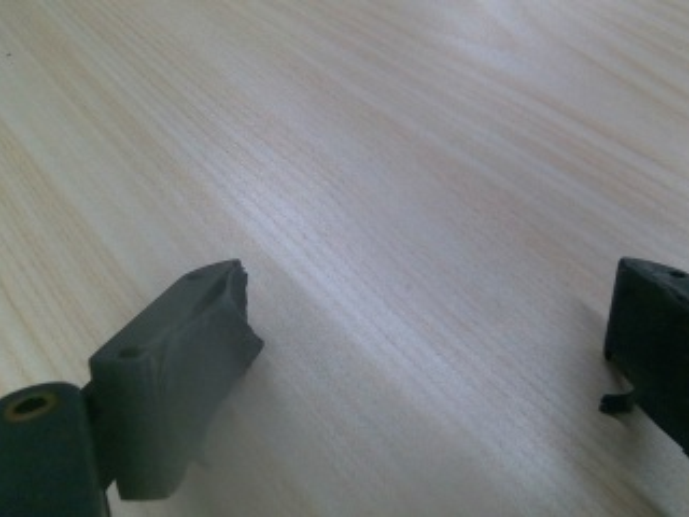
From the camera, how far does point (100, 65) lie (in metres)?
0.159

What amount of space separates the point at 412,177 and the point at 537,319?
0.050m

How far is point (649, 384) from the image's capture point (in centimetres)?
7.5

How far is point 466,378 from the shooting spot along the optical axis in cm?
9.9

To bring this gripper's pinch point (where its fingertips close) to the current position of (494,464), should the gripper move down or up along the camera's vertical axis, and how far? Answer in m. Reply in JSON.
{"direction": "down", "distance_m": 0.035}

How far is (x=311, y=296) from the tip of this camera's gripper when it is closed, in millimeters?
26

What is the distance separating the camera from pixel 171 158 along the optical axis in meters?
0.137

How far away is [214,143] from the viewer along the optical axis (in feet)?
0.454

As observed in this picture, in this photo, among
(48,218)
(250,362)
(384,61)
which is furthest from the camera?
(384,61)

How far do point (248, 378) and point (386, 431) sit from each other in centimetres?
3.2

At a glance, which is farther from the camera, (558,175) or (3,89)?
(3,89)

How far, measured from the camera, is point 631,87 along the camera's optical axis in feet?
0.449

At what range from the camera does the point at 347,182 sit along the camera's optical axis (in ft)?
0.419

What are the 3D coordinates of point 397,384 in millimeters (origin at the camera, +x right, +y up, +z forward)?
(12, -27, 100)

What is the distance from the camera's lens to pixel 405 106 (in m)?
0.140

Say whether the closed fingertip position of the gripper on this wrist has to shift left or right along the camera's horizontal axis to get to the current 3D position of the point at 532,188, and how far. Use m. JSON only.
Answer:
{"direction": "right", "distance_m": 0.032}

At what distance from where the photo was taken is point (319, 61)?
0.153 m

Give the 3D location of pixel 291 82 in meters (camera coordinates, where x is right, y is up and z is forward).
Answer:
(-0.016, 0.055, 0.149)

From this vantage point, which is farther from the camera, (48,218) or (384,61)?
(384,61)

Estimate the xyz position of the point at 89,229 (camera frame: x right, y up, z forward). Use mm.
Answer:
(-66, 8, 127)

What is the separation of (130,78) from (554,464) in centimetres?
16.1

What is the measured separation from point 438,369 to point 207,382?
1.92 inches

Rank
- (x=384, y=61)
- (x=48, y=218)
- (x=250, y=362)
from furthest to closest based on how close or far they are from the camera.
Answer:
(x=384, y=61)
(x=48, y=218)
(x=250, y=362)

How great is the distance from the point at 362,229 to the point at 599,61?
0.098m

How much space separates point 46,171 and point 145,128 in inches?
1.14

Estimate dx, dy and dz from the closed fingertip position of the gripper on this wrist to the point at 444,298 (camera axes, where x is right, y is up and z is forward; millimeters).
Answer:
(5, -3, -2)

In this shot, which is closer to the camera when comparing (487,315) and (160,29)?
(487,315)
